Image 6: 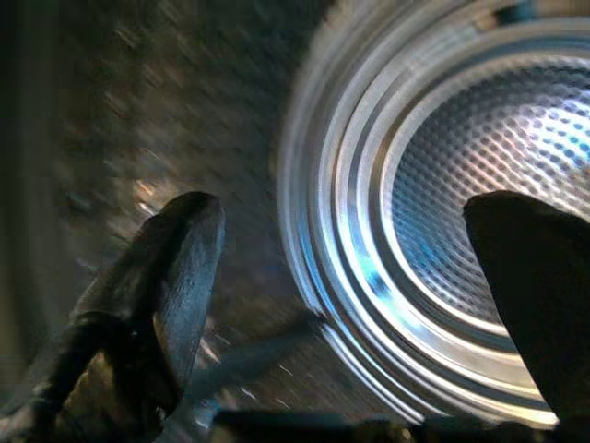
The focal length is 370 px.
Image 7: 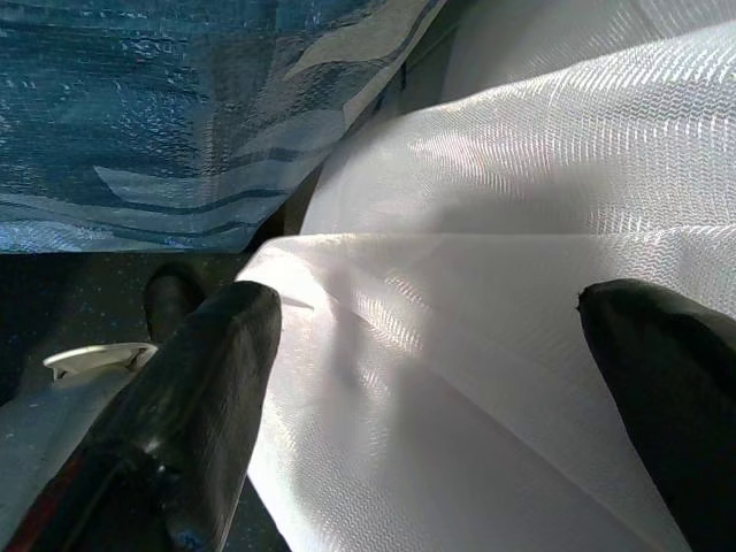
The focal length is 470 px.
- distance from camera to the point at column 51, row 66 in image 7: 112 mm
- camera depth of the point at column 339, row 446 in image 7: 148 mm
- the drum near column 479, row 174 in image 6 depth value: 459 mm
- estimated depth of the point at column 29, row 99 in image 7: 124 mm
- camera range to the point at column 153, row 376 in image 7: 64 mm
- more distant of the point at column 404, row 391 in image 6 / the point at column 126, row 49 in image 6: the point at column 404, row 391 in image 6
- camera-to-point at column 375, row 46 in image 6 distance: 460 mm
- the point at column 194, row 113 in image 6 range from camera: 425 mm
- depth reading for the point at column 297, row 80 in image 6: 481 mm
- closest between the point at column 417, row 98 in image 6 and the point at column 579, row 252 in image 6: the point at column 579, row 252 in image 6
